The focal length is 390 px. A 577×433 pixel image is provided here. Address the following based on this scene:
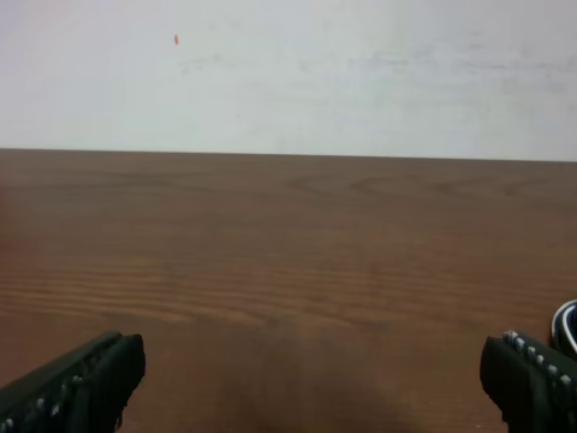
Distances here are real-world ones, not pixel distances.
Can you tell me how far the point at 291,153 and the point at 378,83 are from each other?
16.5 cm

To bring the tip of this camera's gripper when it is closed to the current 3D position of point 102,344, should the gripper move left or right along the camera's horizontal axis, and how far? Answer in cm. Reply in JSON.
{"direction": "left", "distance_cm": 4.5}

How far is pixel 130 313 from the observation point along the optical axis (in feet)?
1.100

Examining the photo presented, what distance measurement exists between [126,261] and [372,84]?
1.283 ft

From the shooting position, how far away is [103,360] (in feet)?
0.263

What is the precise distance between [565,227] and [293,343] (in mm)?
349

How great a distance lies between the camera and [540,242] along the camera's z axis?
40.2cm

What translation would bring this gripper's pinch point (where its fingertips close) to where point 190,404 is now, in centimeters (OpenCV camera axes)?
(-7.0, 9.1, 16.7)

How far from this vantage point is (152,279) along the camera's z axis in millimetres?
371

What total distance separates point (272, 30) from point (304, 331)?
40.2 cm

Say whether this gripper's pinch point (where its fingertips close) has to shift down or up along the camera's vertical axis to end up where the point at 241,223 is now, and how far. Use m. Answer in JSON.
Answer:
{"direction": "up", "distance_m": 0.026}

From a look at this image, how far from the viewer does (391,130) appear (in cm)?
57.6

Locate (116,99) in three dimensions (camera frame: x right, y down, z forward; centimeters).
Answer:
(-25.5, -17.4, 59.6)

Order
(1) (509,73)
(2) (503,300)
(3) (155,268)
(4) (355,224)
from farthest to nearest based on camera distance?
(1) (509,73), (4) (355,224), (3) (155,268), (2) (503,300)

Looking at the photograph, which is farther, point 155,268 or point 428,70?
point 428,70

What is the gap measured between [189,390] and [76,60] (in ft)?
1.677

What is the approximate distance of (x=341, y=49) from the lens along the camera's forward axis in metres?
0.526

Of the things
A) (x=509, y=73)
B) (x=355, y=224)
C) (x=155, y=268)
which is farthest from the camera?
(x=509, y=73)

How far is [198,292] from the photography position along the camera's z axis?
0.354 meters

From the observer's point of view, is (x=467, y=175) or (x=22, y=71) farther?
(x=22, y=71)

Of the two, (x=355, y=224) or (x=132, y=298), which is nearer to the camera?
(x=132, y=298)

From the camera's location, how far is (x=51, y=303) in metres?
0.349

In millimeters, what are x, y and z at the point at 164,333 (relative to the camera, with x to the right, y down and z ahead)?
(-98, 92, 315)

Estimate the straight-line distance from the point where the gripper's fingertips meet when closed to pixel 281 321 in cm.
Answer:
23.2

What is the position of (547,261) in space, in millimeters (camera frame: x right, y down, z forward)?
(262, 45, 374)

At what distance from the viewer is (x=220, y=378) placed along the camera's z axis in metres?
0.278

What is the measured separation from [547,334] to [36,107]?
2.362ft
